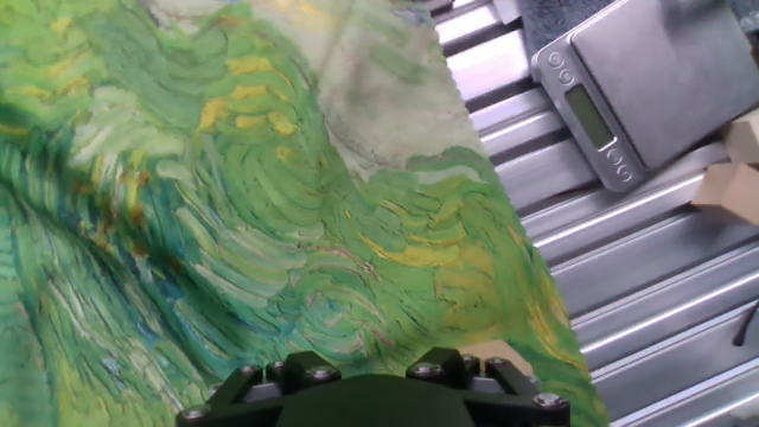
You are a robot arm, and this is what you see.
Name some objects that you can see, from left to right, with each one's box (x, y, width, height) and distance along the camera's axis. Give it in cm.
- green patterned cloth: [0, 0, 606, 427], 33.5 cm
- wooden block: [459, 340, 75, 36], 34.8 cm
- silver digital scale: [531, 0, 228, 192], 33.6 cm
- wooden block: [691, 164, 68, 61], 33.6 cm

